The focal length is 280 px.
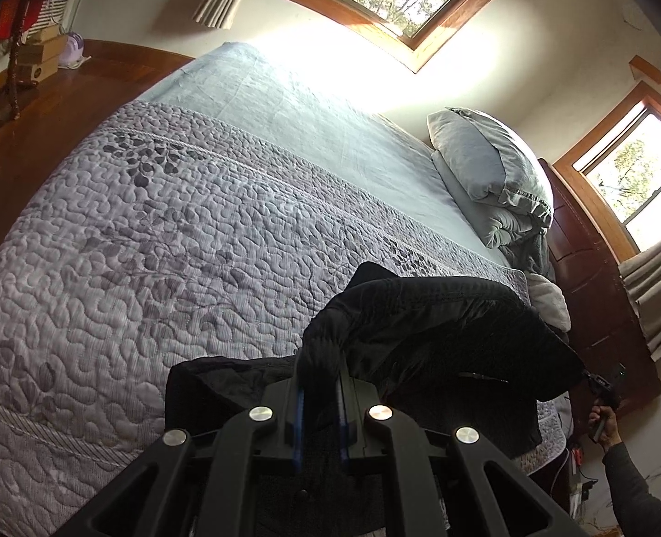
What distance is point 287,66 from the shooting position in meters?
1.057

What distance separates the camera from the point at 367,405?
0.078m

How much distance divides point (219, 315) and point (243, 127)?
49.0cm

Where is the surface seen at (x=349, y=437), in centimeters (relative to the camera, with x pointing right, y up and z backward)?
(0.5, -4.4, -6.5)

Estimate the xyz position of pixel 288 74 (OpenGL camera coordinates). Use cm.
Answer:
(-16.6, 83.1, -99.2)

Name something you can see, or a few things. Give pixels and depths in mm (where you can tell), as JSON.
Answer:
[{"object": "quilted bed", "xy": [135, 258], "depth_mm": 265}, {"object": "coat stand", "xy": [15, 51]}, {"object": "dark headboard", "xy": [595, 268]}, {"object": "wooden floor", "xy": [43, 111]}]

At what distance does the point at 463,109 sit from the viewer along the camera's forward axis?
1282 mm

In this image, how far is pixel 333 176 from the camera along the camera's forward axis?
2.261 ft

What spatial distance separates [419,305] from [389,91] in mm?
2083

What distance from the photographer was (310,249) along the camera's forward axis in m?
0.454

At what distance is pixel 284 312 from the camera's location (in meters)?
0.351

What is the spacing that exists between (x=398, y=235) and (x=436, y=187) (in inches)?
24.71

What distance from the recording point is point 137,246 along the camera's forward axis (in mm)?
275

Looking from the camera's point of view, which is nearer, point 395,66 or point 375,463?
point 375,463

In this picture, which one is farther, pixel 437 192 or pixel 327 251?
pixel 437 192

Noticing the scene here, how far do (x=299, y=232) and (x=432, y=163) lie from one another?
1184 millimetres

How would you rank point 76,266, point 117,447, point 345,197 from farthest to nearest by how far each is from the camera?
point 345,197 > point 76,266 > point 117,447

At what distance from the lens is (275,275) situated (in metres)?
0.376
